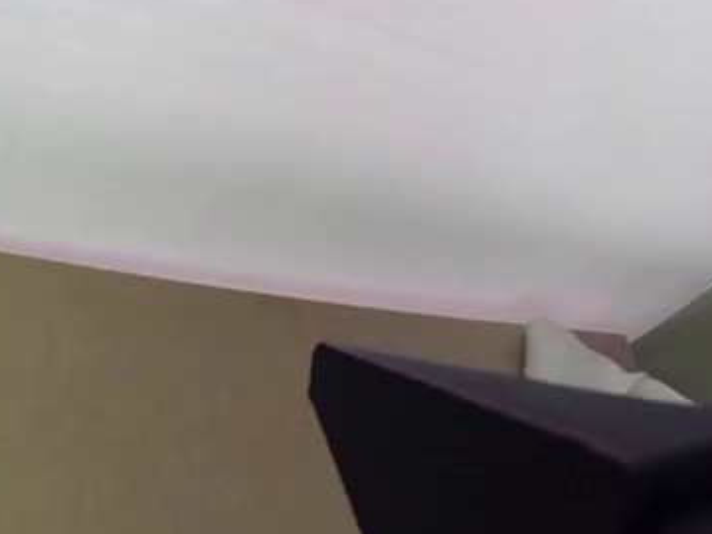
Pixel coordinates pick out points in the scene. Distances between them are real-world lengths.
point (78, 180)–point (153, 347) distance:
0.14 m
camera-to-point (175, 406) distance:
0.50 m
point (469, 149) depth (from camera):
0.56 m
point (283, 117) or point (266, 8) in front:
point (266, 8)
measured depth of point (30, 404):
0.43 m
point (153, 347) range from camera:
0.52 m
